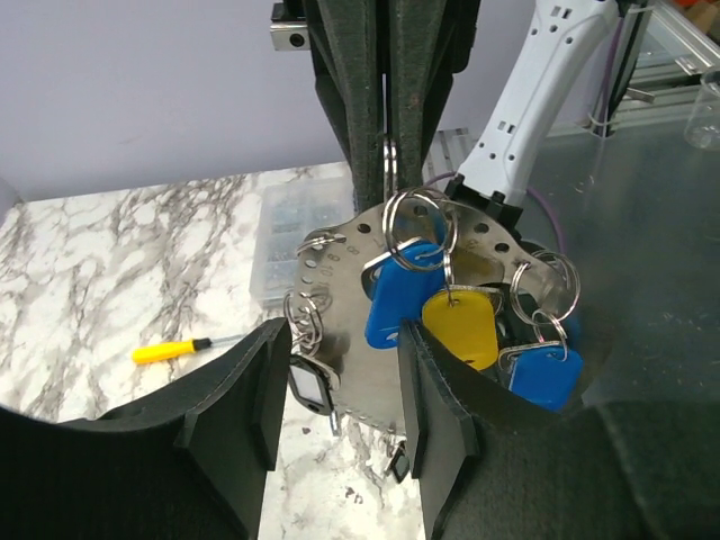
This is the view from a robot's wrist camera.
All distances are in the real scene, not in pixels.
**how far is it the spot at pixel 282,332 to the spot at pixel 339,371
Tell me briefly.**
~38 mm

**Estimate how far from the lens the spot at pixel 55,70 is. Tell me briefly.**
It's about 641 mm away.

**What's the distance from my viewpoint to the spot at pixel 613,127? Tell me briefly.**
About 707 mm from the camera.

**Say the depth of the spot at pixel 626,295. Tell me briefly.**
525 mm or so.

**The spot at pixel 631,365 — depth? Tell me briefly.**
It's 474 mm away.

**How far away from the viewer does the spot at pixel 339,371 sit? Tell me briefly.**
The spot at pixel 339,371 sits about 169 mm away.

**the depth at the spot at pixel 282,332? Tell me briefly.**
That's 140 mm.

